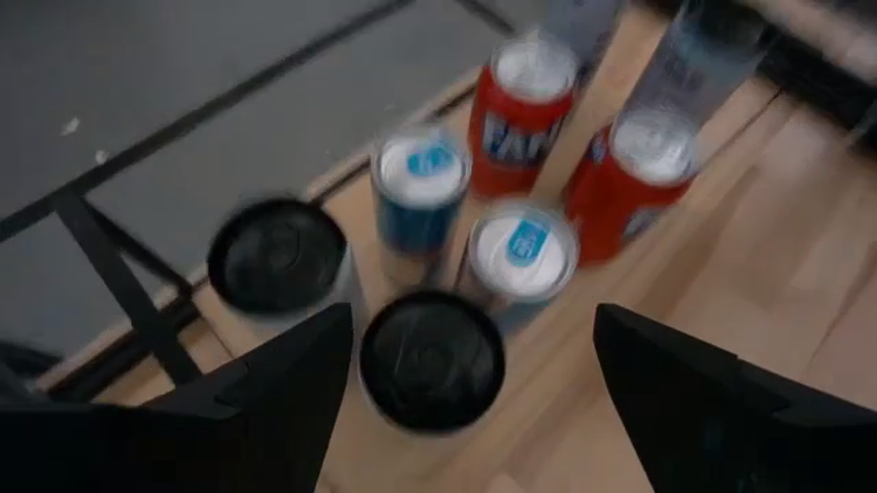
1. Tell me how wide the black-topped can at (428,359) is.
I'd say 5.3cm.
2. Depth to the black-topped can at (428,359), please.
About 16.1cm from the camera.
